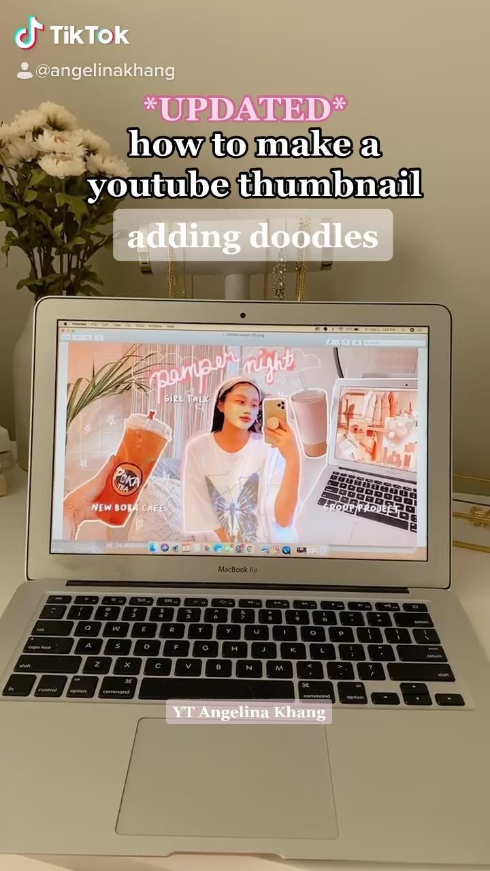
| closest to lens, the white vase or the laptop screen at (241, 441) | The laptop screen. |
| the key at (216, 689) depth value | 46.8 centimeters. |
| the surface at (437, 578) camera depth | 57.4 centimeters. |
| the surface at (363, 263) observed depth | 78.9 centimeters. |
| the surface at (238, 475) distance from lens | 58.6 centimeters. |
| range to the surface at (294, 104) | 76.8 centimeters. |
